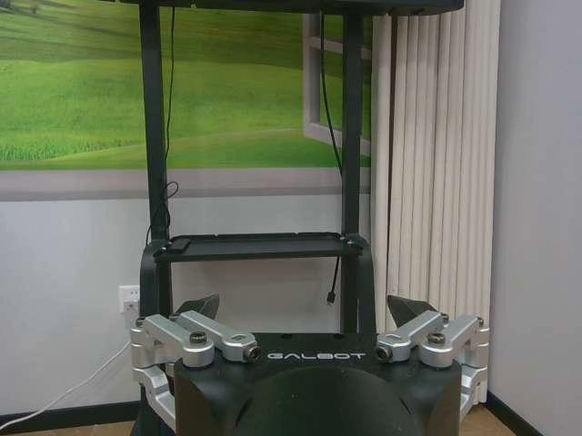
[request] Pixel x=500, y=146 is how far from the camera, in cm?
[reply] 103 centimeters
[request] how far is it pixel x=500, y=146 to pixel x=555, y=175
Use cm.
[reply] 19 centimeters
[request] I want to know how far pixel x=555, y=175 is from the camera. Use cm.
[reply] 87 centimeters
[request] camera to pixel x=226, y=30 distance pls
Use cm.
[reply] 98 centimeters
